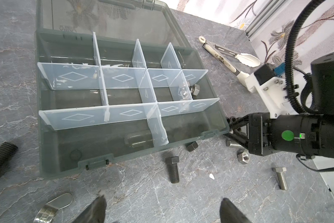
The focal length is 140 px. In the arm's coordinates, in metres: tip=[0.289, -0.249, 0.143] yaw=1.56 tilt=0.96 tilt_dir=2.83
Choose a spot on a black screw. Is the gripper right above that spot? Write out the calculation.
Black screw: at (172, 169)
Spot straight below the gripper: (124, 198)
Offset right in the picture ≈ 0.073 m
Offset up in the picture ≈ 0.042 m
Picture right, in the arm's axes = (cos(yaw), sin(yaw)) = (cos(1.56), sin(1.56)) = (0.011, 1.000)
Picture up, in the arm's axes = (-sin(yaw), cos(yaw)) = (-1.000, 0.011)
Move = offset right * picture right + offset up * picture up = 0.073 * (0.011, 1.000) + 0.042 * (-1.000, 0.011) = (-0.041, 0.073) m
Goal = tip + move = (0.289, -0.249) + (-0.041, 0.073) = (0.248, -0.176) m
Length of the move = sqrt((-0.041)^2 + 0.073^2) = 0.084 m
Lined up (within 0.02 m)? 0.084 >= 0.02, so no
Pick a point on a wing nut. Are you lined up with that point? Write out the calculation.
Wing nut: at (46, 216)
Spot straight below the gripper: (124, 198)
Offset right in the picture ≈ -0.088 m
Offset up in the picture ≈ -0.015 m
Picture right, in the arm's axes = (cos(yaw), sin(yaw)) = (cos(1.56), sin(1.56)) = (0.011, 1.000)
Picture up, in the arm's axes = (-sin(yaw), cos(yaw)) = (-1.000, 0.011)
Move = offset right * picture right + offset up * picture up = -0.088 * (0.011, 1.000) + (-0.015) * (-1.000, 0.011) = (0.014, -0.088) m
Goal = tip + move = (0.289, -0.249) + (0.014, -0.088) = (0.303, -0.337) m
Length of the move = sqrt(0.014^2 + (-0.088)^2) = 0.089 m
Lined up (within 0.02 m)? 0.089 >= 0.02, so no
